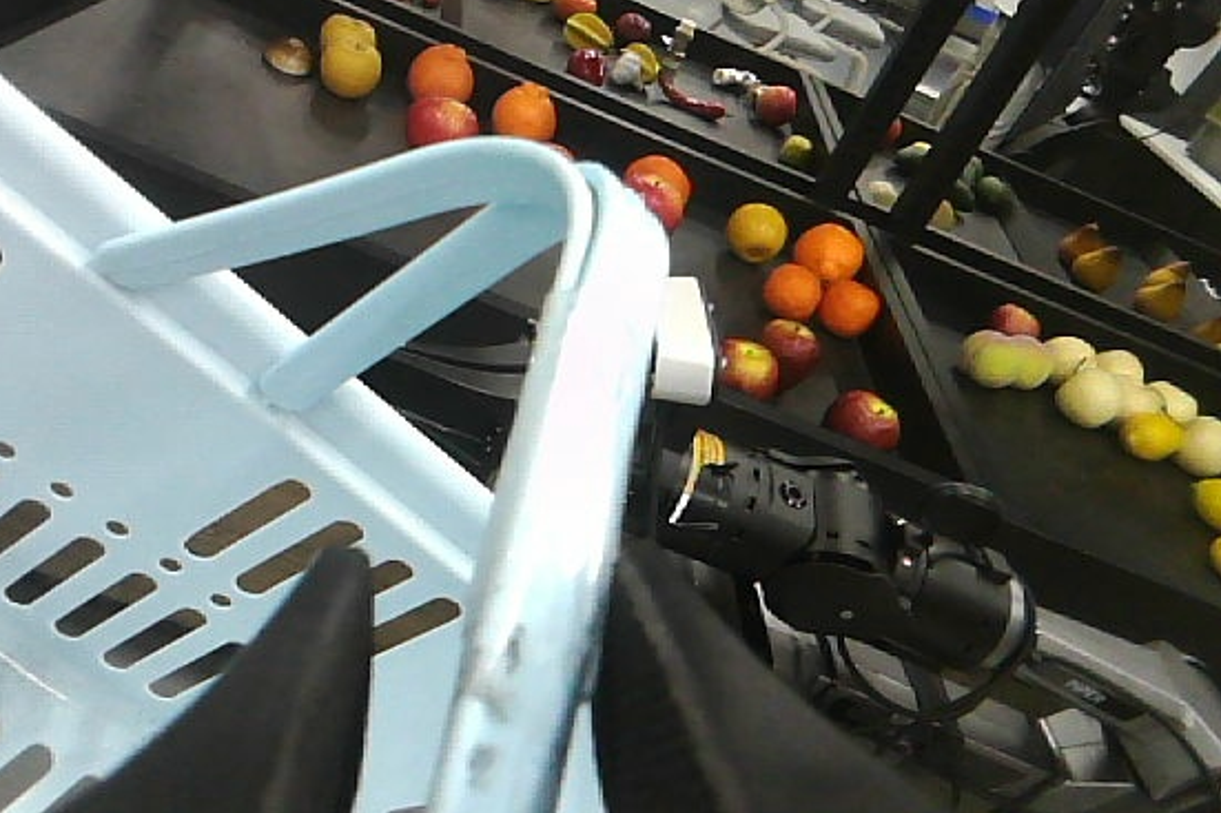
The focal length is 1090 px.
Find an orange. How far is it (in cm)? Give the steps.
Location: (832, 251)
Opposite edges: (801, 237), (859, 266)
Apparent size = √((859 − 801)² + (266 − 237)²) = 65 px
Actual size ≈ 8.6 cm
Depth = focal length × actual size / apparent size = 1090 × 8.6 / 65 = 144.2 cm
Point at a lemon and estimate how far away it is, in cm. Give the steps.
Location: (758, 233)
Opposite edges: (727, 233), (787, 233)
Apparent size = 787 − 727 = 60 px
Actual size ≈ 8.0 cm
Depth = focal length × actual size / apparent size = 1090 × 8.0 / 60 = 145.3 cm
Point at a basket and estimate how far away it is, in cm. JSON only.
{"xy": [83, 457], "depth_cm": 25.5}
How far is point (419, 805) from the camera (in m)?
0.309
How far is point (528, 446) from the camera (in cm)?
12.0
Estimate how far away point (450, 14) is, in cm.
192.9
